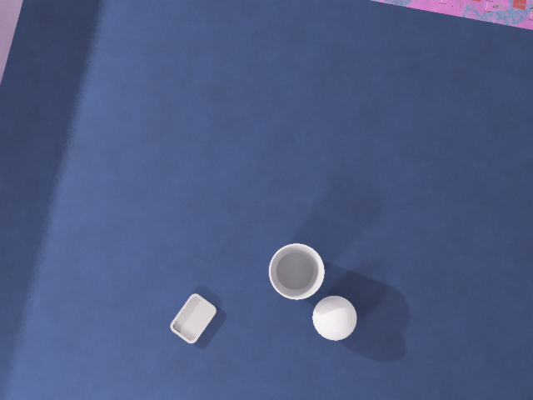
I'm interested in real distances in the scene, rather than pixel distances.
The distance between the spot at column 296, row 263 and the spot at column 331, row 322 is 11.5 cm.
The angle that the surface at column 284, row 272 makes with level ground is 0°.
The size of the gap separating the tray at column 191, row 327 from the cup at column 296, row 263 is 10.5 cm.
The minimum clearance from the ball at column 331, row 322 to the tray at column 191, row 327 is 15.3 cm.
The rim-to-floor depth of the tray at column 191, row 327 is 0.9 cm.
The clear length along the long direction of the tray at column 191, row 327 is 6.1 cm.
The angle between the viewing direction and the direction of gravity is 7°.
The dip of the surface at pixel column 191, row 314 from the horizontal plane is 0°.
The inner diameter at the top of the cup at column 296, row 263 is 7.6 cm.
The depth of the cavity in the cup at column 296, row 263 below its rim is 8.1 cm.
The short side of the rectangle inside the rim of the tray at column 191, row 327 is 4.0 cm.
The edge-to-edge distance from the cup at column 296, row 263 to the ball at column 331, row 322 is 2.4 cm.
